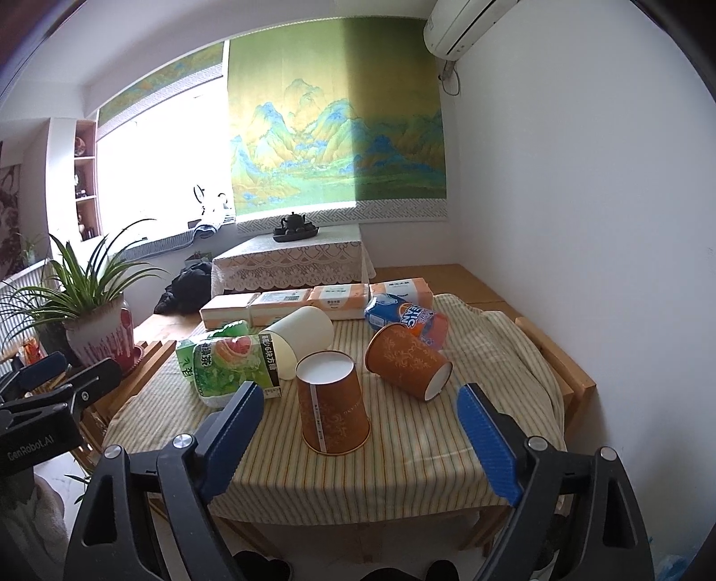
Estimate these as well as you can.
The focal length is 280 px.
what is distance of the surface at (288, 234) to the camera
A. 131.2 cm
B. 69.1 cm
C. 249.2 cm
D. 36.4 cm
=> A
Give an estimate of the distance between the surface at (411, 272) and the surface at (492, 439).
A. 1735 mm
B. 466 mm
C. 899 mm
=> A
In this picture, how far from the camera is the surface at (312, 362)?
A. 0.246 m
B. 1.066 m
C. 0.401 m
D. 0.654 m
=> A
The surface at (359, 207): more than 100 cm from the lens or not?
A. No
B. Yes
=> B
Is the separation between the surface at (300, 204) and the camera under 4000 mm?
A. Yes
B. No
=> A
